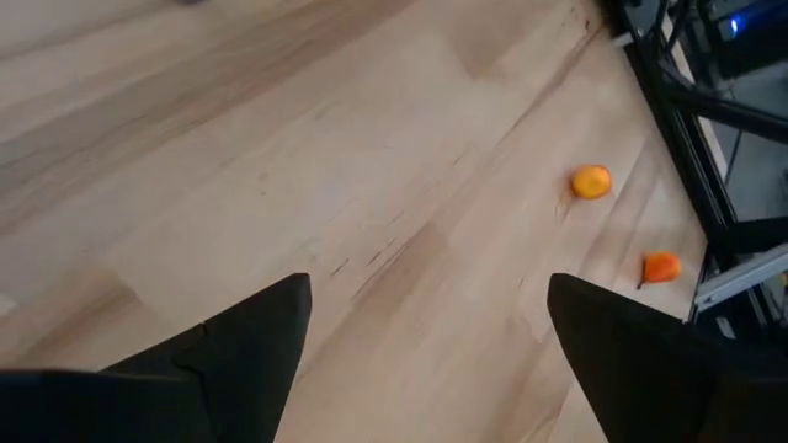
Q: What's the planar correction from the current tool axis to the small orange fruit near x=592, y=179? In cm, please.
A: 15.2 cm right and 2.1 cm down.
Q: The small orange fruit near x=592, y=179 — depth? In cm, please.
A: Approx. 33.2 cm.
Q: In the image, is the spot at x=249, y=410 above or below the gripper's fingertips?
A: Below.
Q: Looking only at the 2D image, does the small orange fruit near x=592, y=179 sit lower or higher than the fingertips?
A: Higher.
